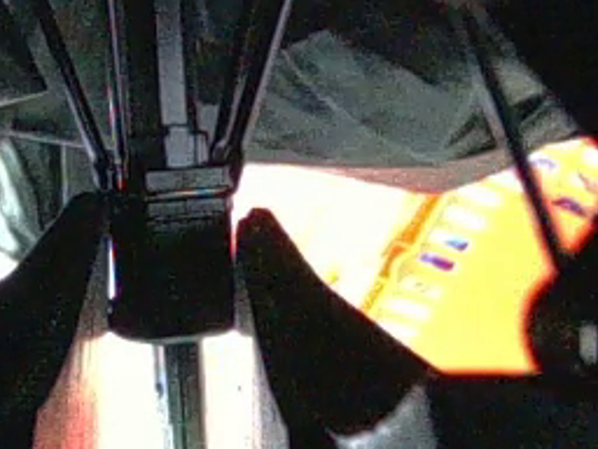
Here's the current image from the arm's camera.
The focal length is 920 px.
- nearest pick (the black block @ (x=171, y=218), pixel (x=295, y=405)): pixel (x=295, y=405)
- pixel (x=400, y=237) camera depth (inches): 19.5
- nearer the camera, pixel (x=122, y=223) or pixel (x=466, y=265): pixel (x=122, y=223)
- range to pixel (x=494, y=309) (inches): 21.2
